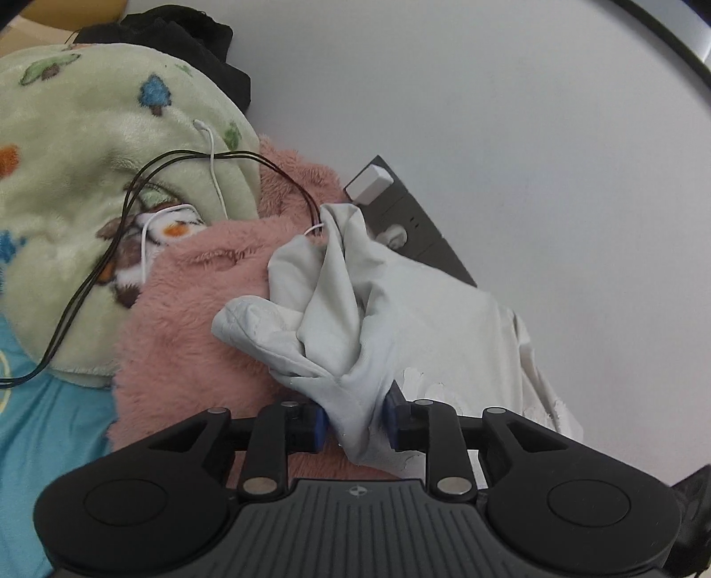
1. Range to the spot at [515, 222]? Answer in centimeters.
Somewhere near 38.0 cm.
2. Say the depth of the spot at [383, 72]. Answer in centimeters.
Around 45.7 cm.
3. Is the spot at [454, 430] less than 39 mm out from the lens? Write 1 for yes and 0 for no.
0
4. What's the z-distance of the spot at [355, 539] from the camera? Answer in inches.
The spot at [355, 539] sits about 1.8 in away.
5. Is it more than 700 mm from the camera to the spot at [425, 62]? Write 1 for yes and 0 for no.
0
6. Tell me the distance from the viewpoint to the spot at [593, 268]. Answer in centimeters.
The camera is 32.7 cm from the spot at [593, 268].
